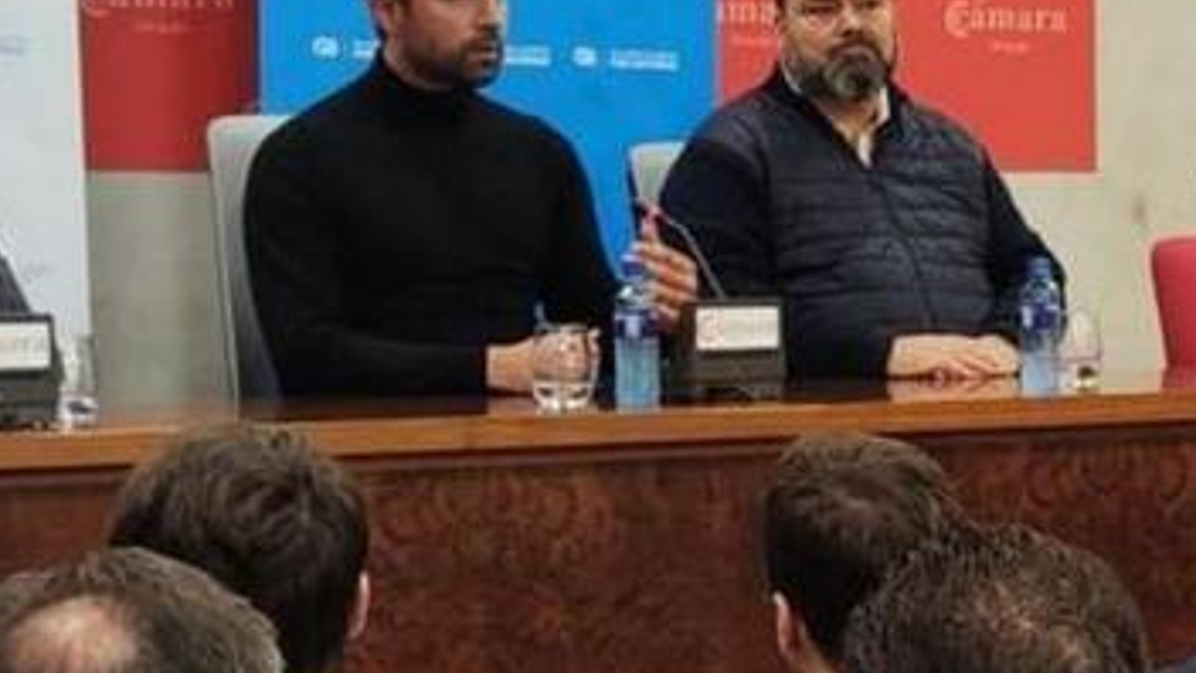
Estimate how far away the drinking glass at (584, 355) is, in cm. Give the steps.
Edge pixels: (564, 326), (564, 413)
Physical size ≈ 11.3 cm
Apparent size = 413 - 326 = 87 px
Focal length ≈ 3350 px
Depth = focal length · physical size / apparent size = 3350 · 11.3 / 87 = 435.1 cm
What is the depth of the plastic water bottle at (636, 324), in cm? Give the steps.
Edge pixels: (629, 255), (622, 410)
Physical size ≈ 20.9 cm
Apparent size = √((629 - 622)² + (410 - 255)²) = 155 px
Depth = focal length · physical size / apparent size = 3350 · 20.9 / 155 = 451.7 cm
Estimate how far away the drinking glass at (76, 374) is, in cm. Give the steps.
Edge pixels: (73, 332), (79, 428)
Physical size ≈ 12.0 cm
Apparent size = √((79 - 73)² + (428 - 332)²) = 96 px
Depth = focal length · physical size / apparent size = 3350 · 12.0 / 96 = 418.8 cm
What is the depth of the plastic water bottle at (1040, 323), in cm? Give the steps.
Edge pixels: (1045, 253), (1041, 394)
Physical size ≈ 20.9 cm
Apparent size = √((1045 - 1041)² + (394 - 253)²) = 141 px
Depth = focal length · physical size / apparent size = 3350 · 20.9 / 141 = 496.6 cm
